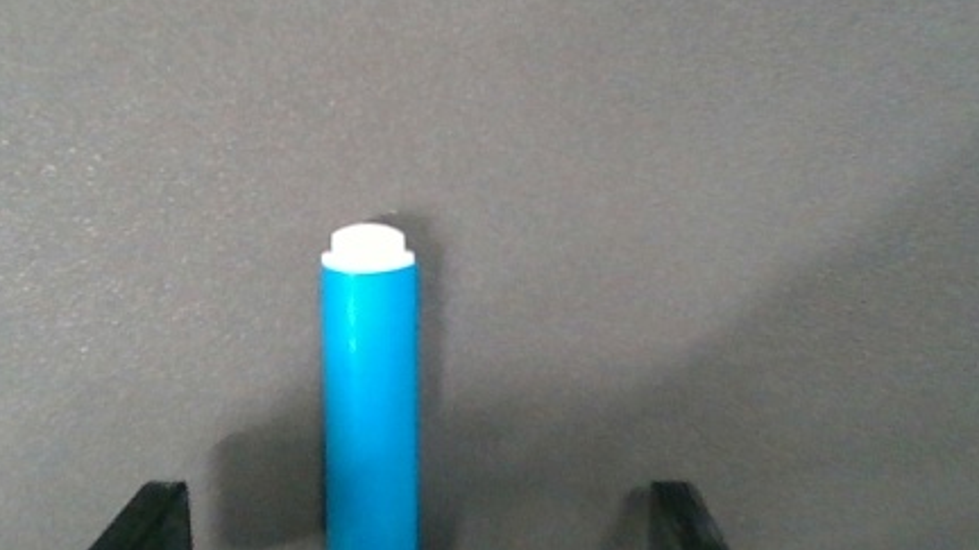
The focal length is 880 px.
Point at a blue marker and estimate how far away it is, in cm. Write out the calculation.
Position in the image: (372, 435)
Endpoints: (324, 487), (417, 486)
Apparent size = sqrt((417 - 324)**2 + (487 - 486)**2) = 93 px
Actual size ~ 1.5 cm
Distance = focal length * actual size / apparent size = 880 * 1.5 / 93 = 14.2 cm
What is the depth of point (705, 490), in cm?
15.3
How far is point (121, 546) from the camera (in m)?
0.128
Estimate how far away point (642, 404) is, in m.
0.152
